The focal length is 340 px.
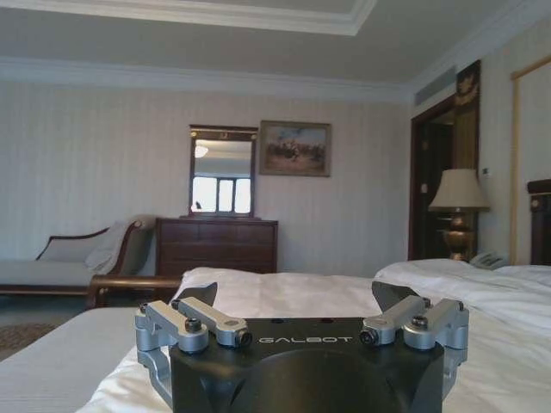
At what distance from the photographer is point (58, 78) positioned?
11.664 ft

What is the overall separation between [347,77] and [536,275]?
279.1 centimetres

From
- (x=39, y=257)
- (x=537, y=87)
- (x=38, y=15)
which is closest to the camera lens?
(x=537, y=87)

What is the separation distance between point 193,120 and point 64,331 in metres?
2.809

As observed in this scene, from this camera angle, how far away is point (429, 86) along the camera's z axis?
140.09 inches

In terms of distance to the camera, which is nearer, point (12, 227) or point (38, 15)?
point (38, 15)

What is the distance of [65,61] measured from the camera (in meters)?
3.437

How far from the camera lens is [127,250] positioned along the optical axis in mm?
2935

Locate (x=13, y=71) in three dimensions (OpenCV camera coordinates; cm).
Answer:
(-274.2, -145.5, 349.4)

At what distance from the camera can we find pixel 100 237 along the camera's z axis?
3.458 m

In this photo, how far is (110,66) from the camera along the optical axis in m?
3.523

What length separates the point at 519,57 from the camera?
93.63 inches

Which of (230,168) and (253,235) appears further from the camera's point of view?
(230,168)

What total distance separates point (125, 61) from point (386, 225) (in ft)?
10.833

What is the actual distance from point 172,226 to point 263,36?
189.7 cm

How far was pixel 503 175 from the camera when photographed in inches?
97.46

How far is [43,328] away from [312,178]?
281.2cm

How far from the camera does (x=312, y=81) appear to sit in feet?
12.481

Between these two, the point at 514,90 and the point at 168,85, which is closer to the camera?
the point at 514,90

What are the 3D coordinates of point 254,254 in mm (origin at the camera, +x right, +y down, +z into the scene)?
(-220, 411, 3273)

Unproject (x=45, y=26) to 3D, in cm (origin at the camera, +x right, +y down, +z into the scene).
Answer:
(-195.9, -156.7, 283.8)

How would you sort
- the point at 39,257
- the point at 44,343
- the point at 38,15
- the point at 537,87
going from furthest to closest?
the point at 39,257 > the point at 38,15 > the point at 537,87 > the point at 44,343

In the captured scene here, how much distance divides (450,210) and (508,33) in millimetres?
1373
